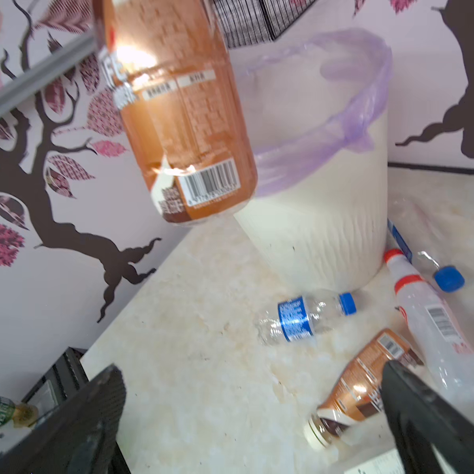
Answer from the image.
(1) If the blue-capped bottle @ (305, 316) were packed so it is in the same image column as the red-capped white bottle @ (461, 372), would that mean pushing it right?
Solution: Yes.
(2) If the blue-capped bottle @ (305, 316) and the red-capped white bottle @ (461, 372) were packed in a box in reverse order from how the photo shows them, which side would the red-capped white bottle @ (461, 372) be on, left or right?
Solution: Left.
